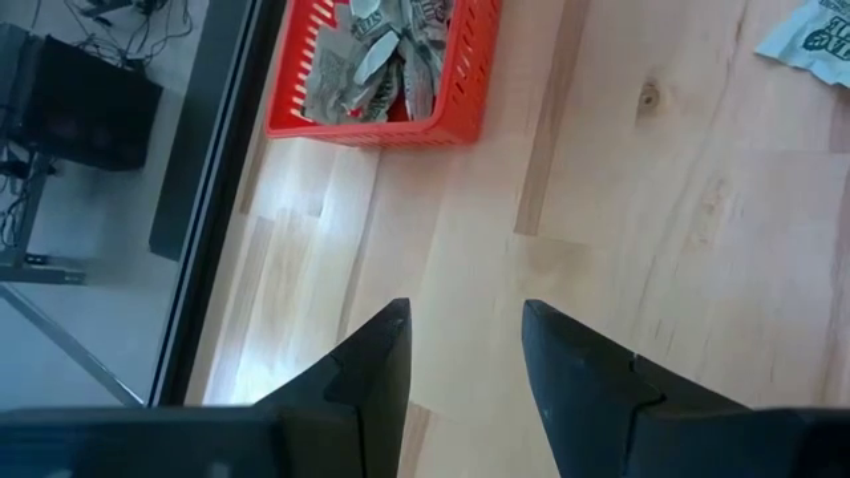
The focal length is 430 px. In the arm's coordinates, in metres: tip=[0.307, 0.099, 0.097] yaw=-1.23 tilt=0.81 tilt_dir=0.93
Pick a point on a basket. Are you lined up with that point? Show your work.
Basket: pixel (397, 69)
Where the gripper would land if lowered straight down: (562, 341)
Gap right in the image ≈ -0.071 m
Gap up in the image ≈ 0.152 m
Image right, in the arm's axes = (cos(yaw), sin(yaw)) = (cos(-1.23), sin(-1.23)) = (0.334, -0.942)
Image up, in the arm's axes = (-sin(yaw), cos(yaw)) = (0.942, 0.334)
Move = gap right · image right + gap up · image up = -0.071 · (0.334, -0.942) + 0.152 · (0.942, 0.334) = (0.119, 0.118) m
Goal = tip + move = (0.307, 0.099) + (0.119, 0.118) = (0.426, 0.217) m
Distance to move = √(0.119² + 0.118²) = 0.168 m
Lined up (within 0.02 m)? 0.168 ≥ 0.02, so no
